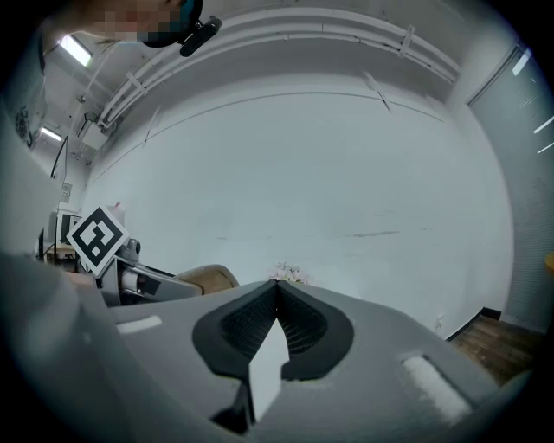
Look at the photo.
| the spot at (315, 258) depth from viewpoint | 59.9 cm. |
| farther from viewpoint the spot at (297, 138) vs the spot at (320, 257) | The spot at (297, 138). |
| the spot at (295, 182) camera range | 67.1 cm. |
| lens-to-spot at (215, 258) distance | 66.9 cm. |
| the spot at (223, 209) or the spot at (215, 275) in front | The spot at (215, 275). |
